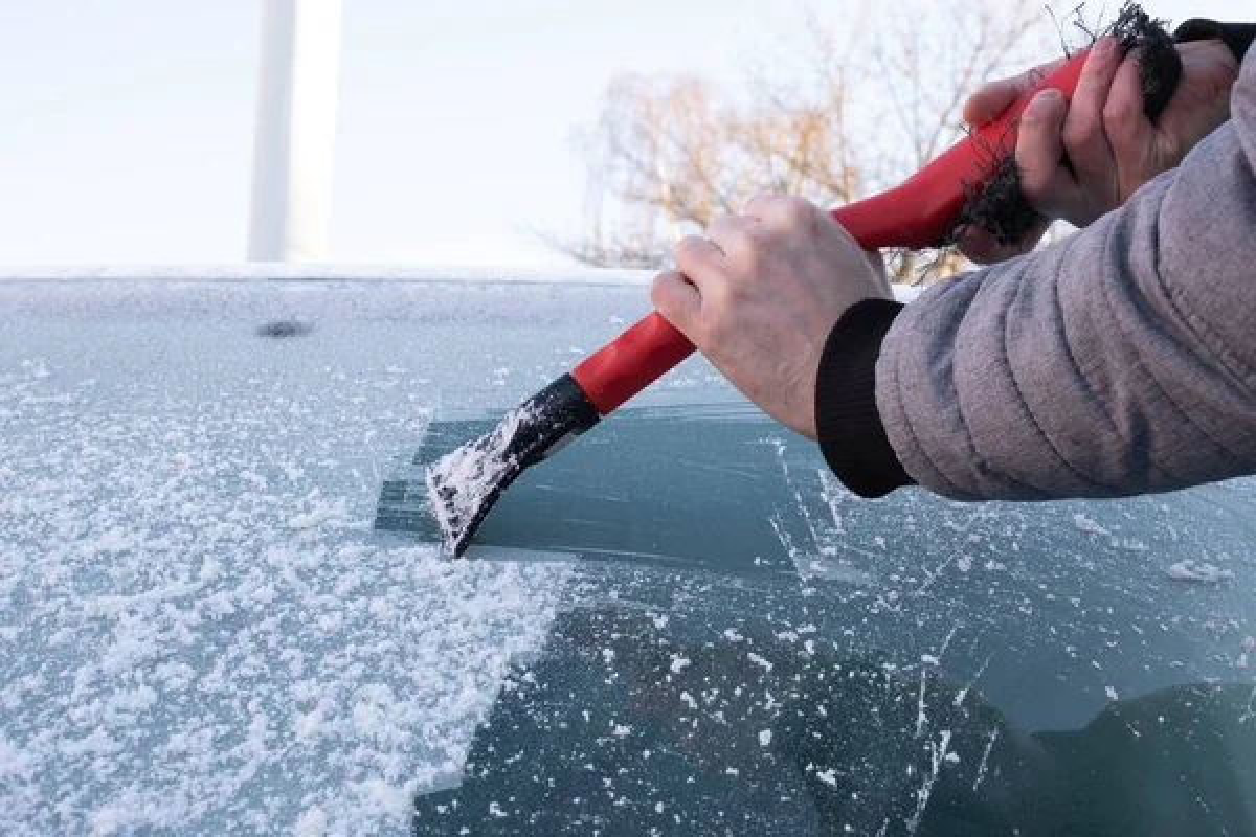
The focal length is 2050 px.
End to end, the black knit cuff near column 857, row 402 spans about 3.5 inches.
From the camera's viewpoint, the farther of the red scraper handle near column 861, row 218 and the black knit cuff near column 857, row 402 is the red scraper handle.
